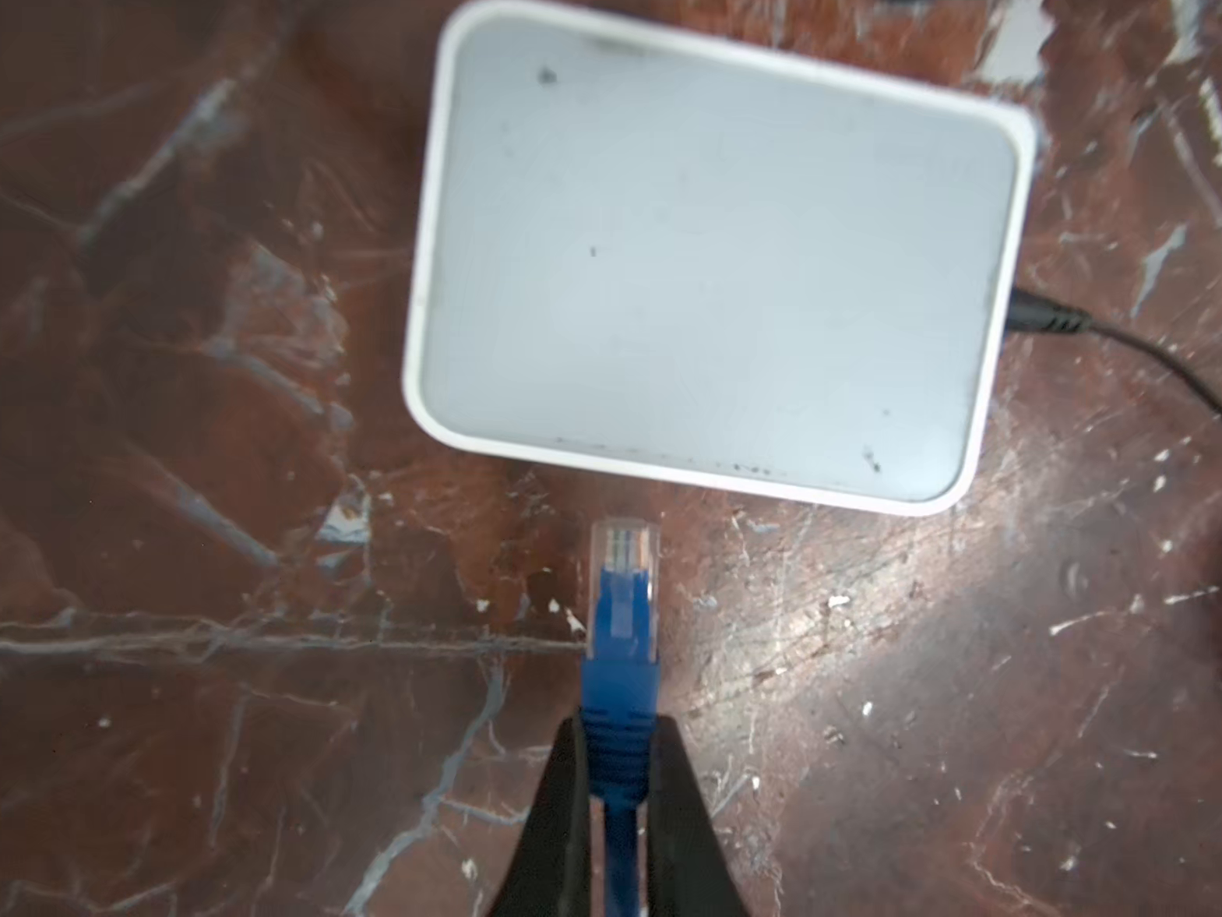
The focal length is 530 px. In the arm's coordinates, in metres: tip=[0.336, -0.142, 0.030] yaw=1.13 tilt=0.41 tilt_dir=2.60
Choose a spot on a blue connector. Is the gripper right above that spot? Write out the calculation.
Blue connector: pixel (621, 671)
Spot straight below the gripper: (617, 752)
Error right in the image ≈ 0.000 m
Error up in the image ≈ 0.017 m
Image right, in the arm's axes = (cos(yaw), sin(yaw)) = (cos(1.13), sin(1.13)) = (0.427, 0.904)
Image up, in the arm's axes = (-sin(yaw), cos(yaw)) = (-0.904, 0.427)
Move = error right * image right + error up * image up = 0.000 * (0.427, 0.904) + 0.017 * (-0.904, 0.427) = (-0.015, 0.007) m
New position = tip + move = (0.336, -0.142) + (-0.015, 0.007) = (0.321, -0.135) m
Distance to move = sqrt((-0.015)^2 + 0.007^2) = 0.017 m
Lined up (within 0.02 m)? 0.017 < 0.02, so yes
